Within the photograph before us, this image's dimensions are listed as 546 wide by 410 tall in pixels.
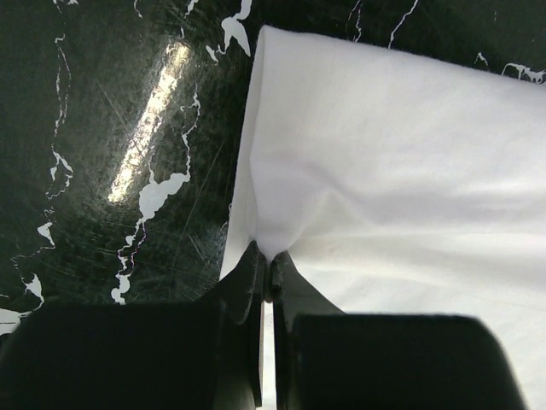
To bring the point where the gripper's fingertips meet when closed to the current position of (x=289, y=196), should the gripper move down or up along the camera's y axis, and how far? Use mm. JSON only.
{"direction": "up", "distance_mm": 24}

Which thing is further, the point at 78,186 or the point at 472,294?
the point at 472,294

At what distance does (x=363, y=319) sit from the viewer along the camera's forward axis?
0.110 ft

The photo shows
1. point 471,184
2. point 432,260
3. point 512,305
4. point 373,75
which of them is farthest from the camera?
point 512,305

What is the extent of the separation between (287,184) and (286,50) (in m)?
0.049

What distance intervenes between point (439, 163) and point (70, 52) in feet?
0.463

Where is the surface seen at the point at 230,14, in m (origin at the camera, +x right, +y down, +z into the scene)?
(-0.015, -0.064, 0.110)

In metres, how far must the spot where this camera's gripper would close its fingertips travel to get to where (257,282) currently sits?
0.051

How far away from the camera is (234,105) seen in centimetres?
12.4

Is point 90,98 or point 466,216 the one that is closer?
point 90,98

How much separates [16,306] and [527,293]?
0.262 m

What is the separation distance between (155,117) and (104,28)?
0.105ft

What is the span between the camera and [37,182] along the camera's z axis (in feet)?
0.433

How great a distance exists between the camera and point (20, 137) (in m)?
0.123

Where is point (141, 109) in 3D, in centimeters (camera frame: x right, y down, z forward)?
(-4.9, -3.6, 12.2)

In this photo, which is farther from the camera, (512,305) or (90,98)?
(512,305)

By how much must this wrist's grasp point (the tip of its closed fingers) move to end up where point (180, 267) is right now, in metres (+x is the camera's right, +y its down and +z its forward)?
(-0.043, 0.009, 0.009)

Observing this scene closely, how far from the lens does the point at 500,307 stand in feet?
0.602

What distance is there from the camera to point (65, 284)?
157 millimetres

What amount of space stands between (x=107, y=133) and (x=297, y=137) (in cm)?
7.2

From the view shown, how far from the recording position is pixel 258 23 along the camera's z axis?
11.2 centimetres

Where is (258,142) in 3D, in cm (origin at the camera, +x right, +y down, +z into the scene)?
(-0.6, -2.5, 12.8)

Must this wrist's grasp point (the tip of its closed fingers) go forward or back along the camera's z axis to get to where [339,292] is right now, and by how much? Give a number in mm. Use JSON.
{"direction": "forward", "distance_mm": 20}

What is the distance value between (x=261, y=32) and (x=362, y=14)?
0.116 ft

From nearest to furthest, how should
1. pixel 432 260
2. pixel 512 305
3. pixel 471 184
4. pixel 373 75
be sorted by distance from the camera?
1. pixel 373 75
2. pixel 471 184
3. pixel 432 260
4. pixel 512 305

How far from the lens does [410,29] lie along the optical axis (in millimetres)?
117

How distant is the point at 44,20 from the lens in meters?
0.107
